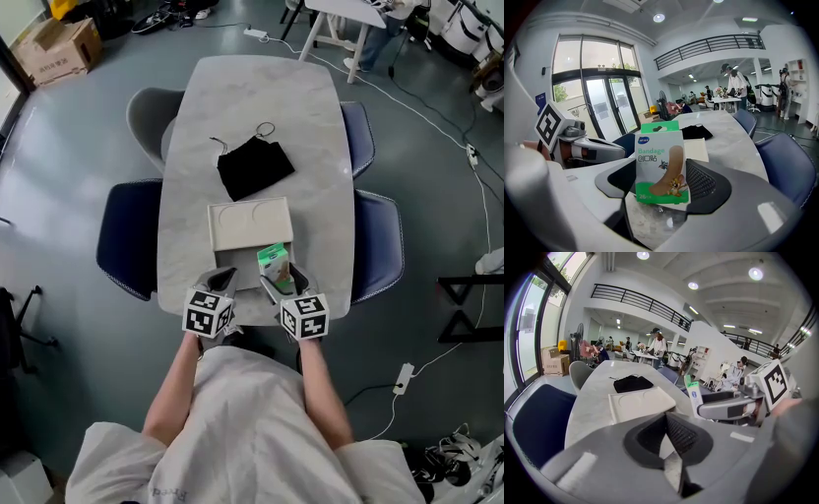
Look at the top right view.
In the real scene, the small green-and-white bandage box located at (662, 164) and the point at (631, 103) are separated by 122 in, point to point.
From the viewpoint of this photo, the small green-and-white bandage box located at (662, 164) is 3 in away.
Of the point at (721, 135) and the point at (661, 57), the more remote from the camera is the point at (661, 57).
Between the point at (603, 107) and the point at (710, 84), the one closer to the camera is the point at (603, 107).
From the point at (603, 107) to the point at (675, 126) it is 107 in.
